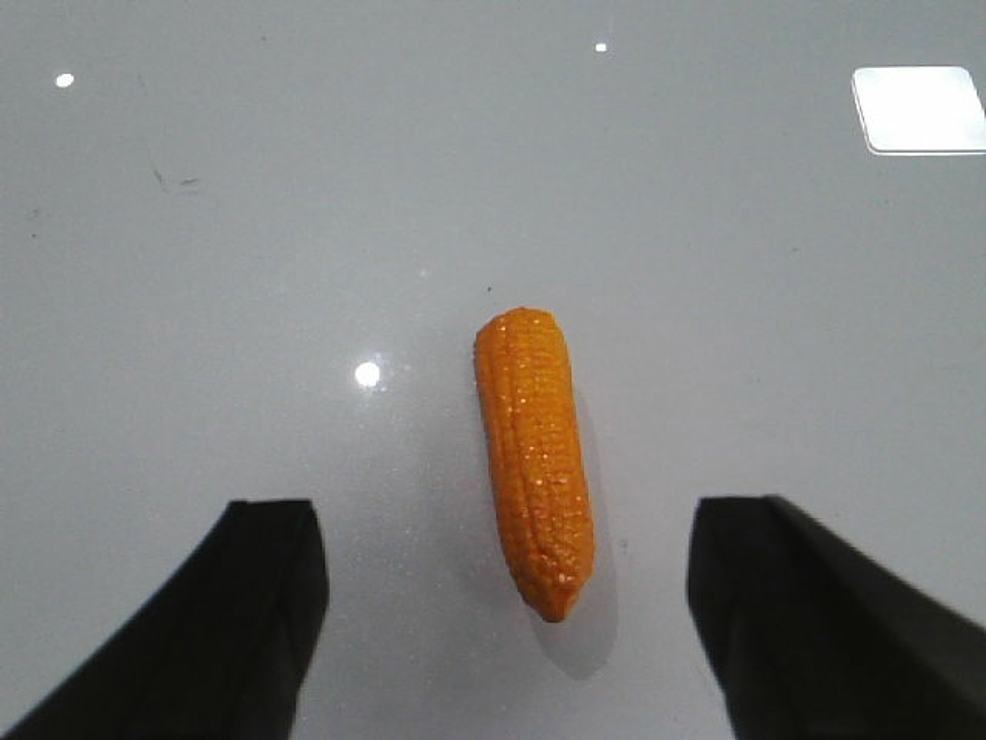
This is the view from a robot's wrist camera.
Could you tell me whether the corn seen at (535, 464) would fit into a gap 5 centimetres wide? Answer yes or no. yes
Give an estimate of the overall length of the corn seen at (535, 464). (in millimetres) 136 millimetres
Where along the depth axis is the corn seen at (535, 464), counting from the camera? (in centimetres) 30.1 centimetres
